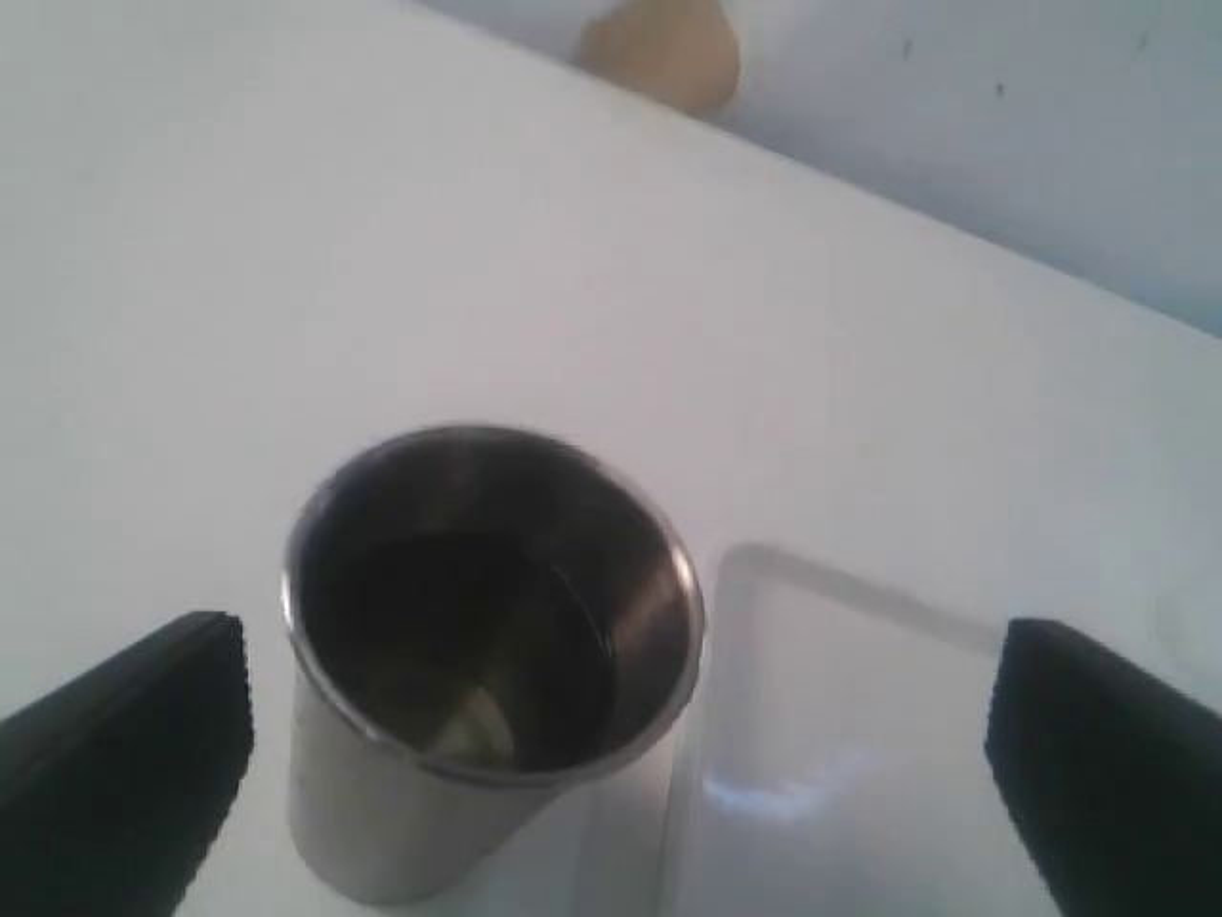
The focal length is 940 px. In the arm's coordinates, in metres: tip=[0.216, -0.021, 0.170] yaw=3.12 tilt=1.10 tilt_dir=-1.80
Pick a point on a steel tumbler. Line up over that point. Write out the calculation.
Steel tumbler: pixel (489, 648)
Going straight down, the gripper lands: below the picture
Error right in the picture: about 0.016 m
Error up in the picture: about 0.067 m
Picture right, in the arm's axes = (cos(yaw), sin(yaw)) = (cos(3.12), sin(3.12)) = (-1.000, 0.022)
Picture up, in the arm's axes = (-sin(yaw), cos(yaw)) = (-0.022, -1.000)
Move = error right * picture right + error up * picture up = 0.016 * (-1.000, 0.022) + 0.067 * (-0.022, -1.000) = (-0.017, -0.067) m
Target = tip + move = (0.216, -0.021) + (-0.017, -0.067) = (0.199, -0.088) m
Distance to move = sqrt((-0.017)^2 + (-0.067)^2) = 0.069 m
Lined up to begin with (within 0.02 m)? 0.069 >= 0.02, so no
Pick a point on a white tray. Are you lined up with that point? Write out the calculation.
White tray: pixel (841, 765)
Going straight down, the gripper lands: below the picture
Error right in the picture: about 0.158 m
Error up in the picture: about 0.068 m
Picture right, in the arm's axes = (cos(yaw), sin(yaw)) = (cos(3.12), sin(3.12)) = (-1.000, 0.022)
Picture up, in the arm's axes = (-sin(yaw), cos(yaw)) = (-0.022, -1.000)
Move = error right * picture right + error up * picture up = 0.158 * (-1.000, 0.022) + 0.068 * (-0.022, -1.000) = (-0.159, -0.065) m
Target = tip + move = (0.216, -0.021) + (-0.159, -0.065) = (0.057, -0.086) m
Distance to move = sqrt((-0.159)^2 + (-0.065)^2) = 0.172 m
Lined up (within 0.02 m)? 0.172 >= 0.02, so no
